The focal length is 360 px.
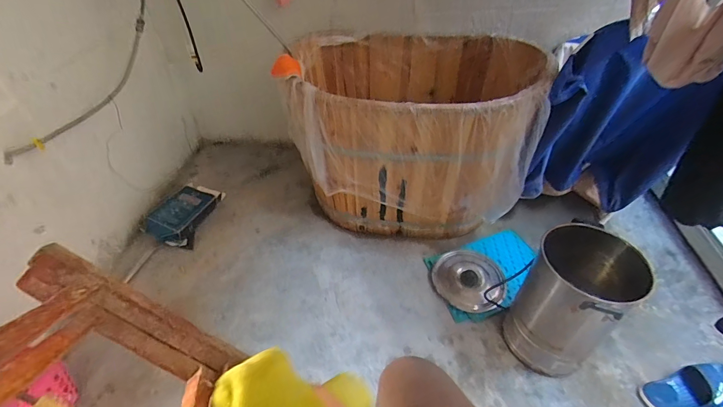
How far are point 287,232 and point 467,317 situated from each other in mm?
764

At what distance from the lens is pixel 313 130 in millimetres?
1180

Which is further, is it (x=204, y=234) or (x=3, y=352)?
(x=204, y=234)

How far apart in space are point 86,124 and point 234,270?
734 millimetres

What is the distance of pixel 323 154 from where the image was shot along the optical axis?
123.7 centimetres

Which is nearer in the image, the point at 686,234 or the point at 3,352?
the point at 3,352

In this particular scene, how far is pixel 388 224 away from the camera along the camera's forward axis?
4.618 ft

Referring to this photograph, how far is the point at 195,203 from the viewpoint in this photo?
155.3cm

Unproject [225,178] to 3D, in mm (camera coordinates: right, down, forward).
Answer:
(-707, -132, 1868)

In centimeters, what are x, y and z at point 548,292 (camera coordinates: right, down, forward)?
(47.6, 22.7, 91.9)

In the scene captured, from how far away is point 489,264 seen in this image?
1.333 m

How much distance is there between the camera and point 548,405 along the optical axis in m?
1.013

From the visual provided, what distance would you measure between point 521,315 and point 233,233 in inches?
44.74

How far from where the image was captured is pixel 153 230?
1421 millimetres

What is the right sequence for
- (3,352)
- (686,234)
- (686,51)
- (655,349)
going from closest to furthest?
(3,352), (686,51), (655,349), (686,234)

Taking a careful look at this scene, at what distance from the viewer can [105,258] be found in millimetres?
1376

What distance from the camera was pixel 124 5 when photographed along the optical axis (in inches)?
52.69

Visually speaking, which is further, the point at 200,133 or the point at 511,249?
the point at 200,133

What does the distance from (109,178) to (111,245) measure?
0.854ft

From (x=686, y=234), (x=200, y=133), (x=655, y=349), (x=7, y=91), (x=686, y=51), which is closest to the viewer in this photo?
(x=686, y=51)

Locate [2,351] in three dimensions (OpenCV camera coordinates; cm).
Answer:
(-26.9, 11.1, 27.0)

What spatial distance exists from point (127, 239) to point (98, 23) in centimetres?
81.2

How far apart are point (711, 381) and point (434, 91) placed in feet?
4.658
